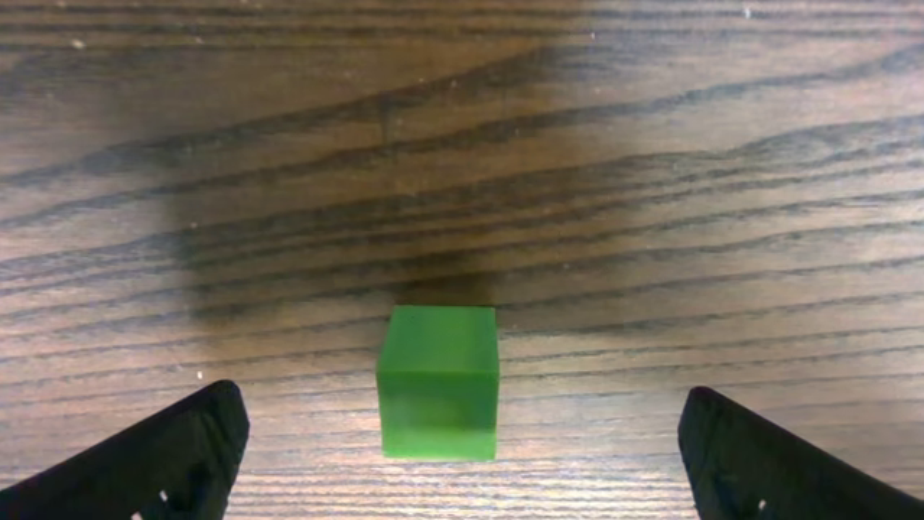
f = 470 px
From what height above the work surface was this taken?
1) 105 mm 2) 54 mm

1) 105 mm

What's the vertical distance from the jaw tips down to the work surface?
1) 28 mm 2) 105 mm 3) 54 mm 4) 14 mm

1) 28 mm

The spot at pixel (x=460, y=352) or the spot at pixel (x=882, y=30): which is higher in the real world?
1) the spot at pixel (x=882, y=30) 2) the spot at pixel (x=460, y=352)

2) the spot at pixel (x=460, y=352)

